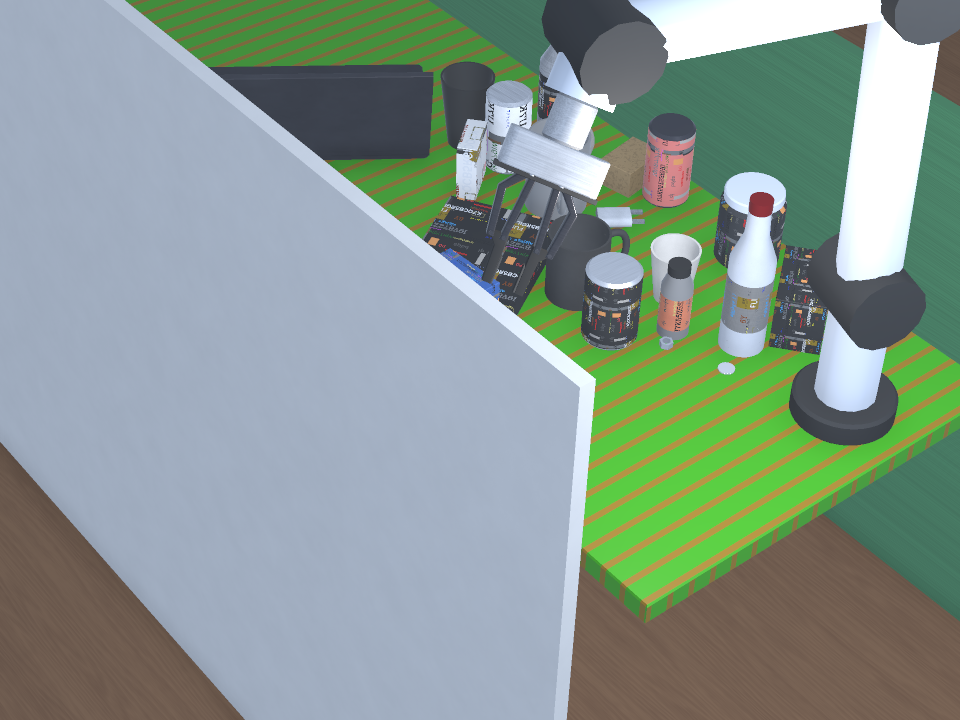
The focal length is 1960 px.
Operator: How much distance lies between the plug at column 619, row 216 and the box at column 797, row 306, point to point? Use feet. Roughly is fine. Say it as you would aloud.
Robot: one foot
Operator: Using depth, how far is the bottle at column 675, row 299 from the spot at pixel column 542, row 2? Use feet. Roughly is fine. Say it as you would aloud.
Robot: four feet
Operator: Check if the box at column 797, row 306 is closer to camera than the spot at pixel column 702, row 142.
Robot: yes
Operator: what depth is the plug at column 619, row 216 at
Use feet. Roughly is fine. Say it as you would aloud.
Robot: nine feet
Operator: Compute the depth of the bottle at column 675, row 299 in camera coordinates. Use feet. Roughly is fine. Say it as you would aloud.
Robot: eight feet
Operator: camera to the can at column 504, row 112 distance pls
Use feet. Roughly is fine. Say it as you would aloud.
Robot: nine feet
